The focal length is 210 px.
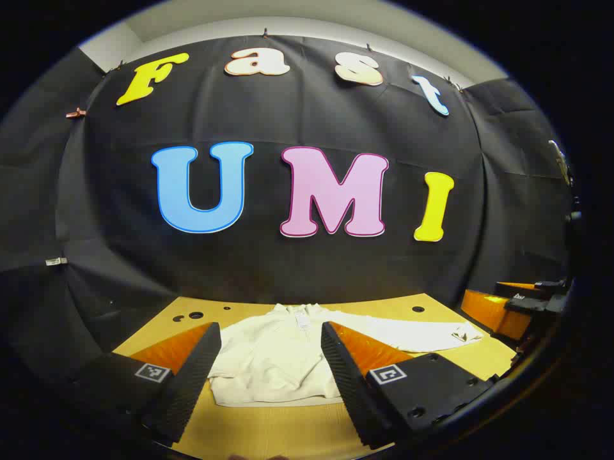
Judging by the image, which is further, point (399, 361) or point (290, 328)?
point (290, 328)

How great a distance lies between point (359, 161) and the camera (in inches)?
23.71

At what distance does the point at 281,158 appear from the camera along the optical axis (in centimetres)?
57.6

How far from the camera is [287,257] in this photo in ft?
2.127

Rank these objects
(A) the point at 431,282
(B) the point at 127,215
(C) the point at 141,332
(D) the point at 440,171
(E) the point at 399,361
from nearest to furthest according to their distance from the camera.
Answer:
1. (E) the point at 399,361
2. (C) the point at 141,332
3. (B) the point at 127,215
4. (D) the point at 440,171
5. (A) the point at 431,282

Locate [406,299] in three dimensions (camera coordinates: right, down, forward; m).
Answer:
(0.434, 0.323, 0.753)

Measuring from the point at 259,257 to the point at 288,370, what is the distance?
398mm

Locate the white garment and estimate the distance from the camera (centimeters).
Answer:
(274,357), 40.6 centimeters

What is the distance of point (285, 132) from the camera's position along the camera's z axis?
56.2cm

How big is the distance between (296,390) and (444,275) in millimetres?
772

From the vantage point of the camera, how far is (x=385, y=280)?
2.308 ft

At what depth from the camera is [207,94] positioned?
49.1 centimetres

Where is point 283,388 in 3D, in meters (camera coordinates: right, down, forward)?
(-0.029, 0.367, 0.296)

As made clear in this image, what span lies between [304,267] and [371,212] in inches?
11.83

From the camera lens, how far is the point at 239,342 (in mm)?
452

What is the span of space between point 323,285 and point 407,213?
0.410 metres

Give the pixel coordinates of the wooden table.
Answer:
(274, 431)

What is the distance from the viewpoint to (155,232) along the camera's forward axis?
0.551 meters

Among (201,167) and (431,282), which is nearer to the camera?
(201,167)
